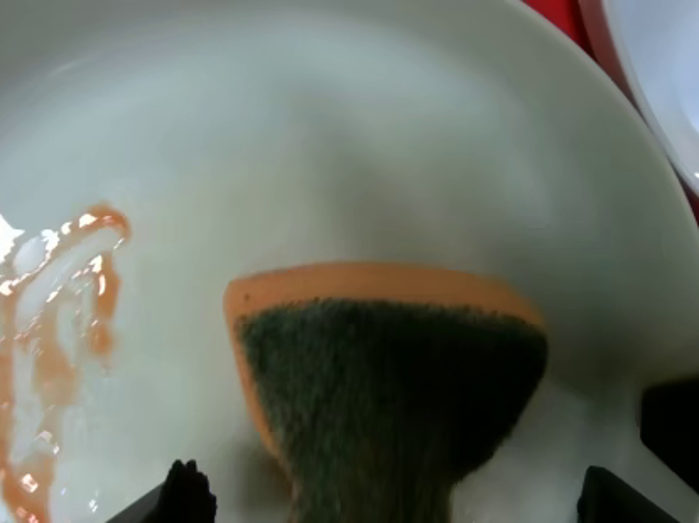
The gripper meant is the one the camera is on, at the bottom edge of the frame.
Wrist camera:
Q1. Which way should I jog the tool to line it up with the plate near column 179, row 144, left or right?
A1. Left

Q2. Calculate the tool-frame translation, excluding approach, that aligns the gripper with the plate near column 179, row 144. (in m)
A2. Left by 0.041 m; up by 0.054 m

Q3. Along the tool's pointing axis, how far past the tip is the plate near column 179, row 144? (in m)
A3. Approx. 0.037 m

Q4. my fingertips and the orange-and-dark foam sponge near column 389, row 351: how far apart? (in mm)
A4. Approx. 28 mm

